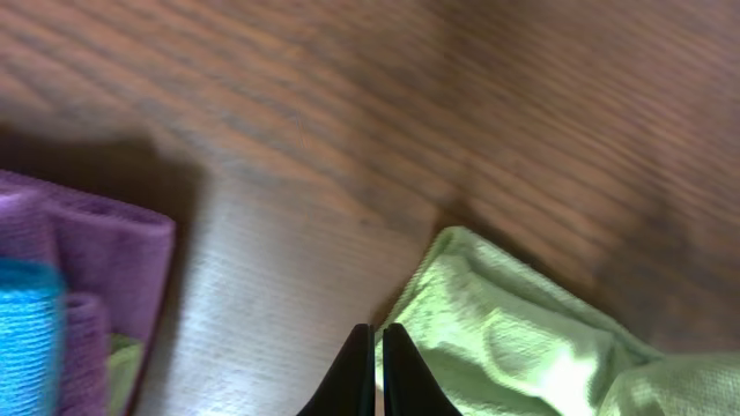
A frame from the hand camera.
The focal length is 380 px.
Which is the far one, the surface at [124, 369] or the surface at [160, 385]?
The surface at [160, 385].
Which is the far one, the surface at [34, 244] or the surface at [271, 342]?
The surface at [271, 342].
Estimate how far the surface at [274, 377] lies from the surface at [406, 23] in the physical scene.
7.7 inches.
